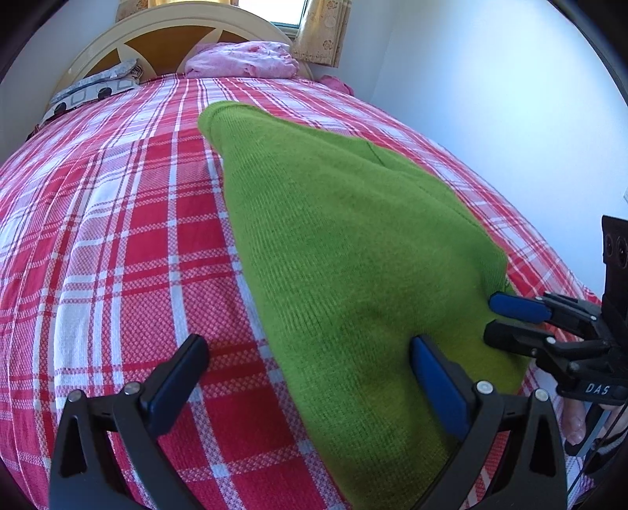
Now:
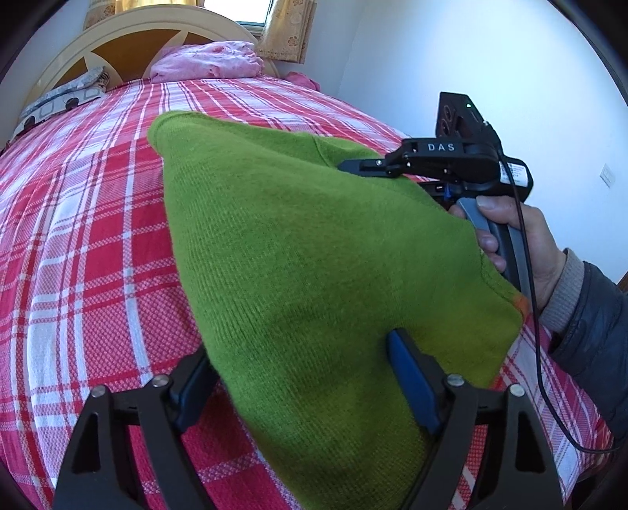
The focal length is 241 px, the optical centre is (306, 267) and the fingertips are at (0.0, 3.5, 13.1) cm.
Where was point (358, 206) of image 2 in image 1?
[414, 216]
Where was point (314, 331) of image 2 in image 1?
[377, 328]
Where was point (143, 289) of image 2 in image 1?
[189, 277]
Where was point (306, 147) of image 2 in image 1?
[361, 151]
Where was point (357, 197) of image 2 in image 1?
[413, 207]
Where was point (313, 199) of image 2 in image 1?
[375, 205]
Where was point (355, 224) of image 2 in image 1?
[411, 233]
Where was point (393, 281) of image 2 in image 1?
[441, 290]
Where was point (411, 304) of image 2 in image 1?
[453, 313]
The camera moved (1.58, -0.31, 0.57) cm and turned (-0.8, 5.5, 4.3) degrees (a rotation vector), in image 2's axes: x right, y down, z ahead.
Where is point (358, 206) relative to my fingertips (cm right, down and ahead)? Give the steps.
In image 1: (414, 216)
Lens distortion: too large to triangulate
Estimated depth ~ 13.0 cm
Right of the camera = (x - centre x) * depth / focal length = (358 - 306) * 13.0 / 241 = 2.8 cm
Down from the camera = (y - centre y) * depth / focal length = (206 - 267) * 13.0 / 241 = -3.3 cm
From the fingertips = (right, down, depth) - fingertips = (2.8, -3.3, 13.0) - (0.0, 3.5, 13.1) = (2.8, -6.8, -0.1) cm
If I closed now, would that point be between the fingertips? no
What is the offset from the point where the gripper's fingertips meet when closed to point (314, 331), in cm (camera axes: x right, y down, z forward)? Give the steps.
In image 1: (377, 328)
Lens distortion: too large to triangulate
Estimated depth ~ 8.5 cm
Right of the camera = (x - centre x) * depth / focal length = (314 - 306) * 8.5 / 241 = 0.3 cm
Down from the camera = (y - centre y) * depth / focal length = (331 - 267) * 8.5 / 241 = 2.3 cm
From the fingertips = (right, down, depth) - fingertips = (0.3, 2.3, 8.5) - (0.0, 3.5, 13.1) = (0.3, -1.2, -4.6) cm
If I closed now, would that point be between the fingertips? no
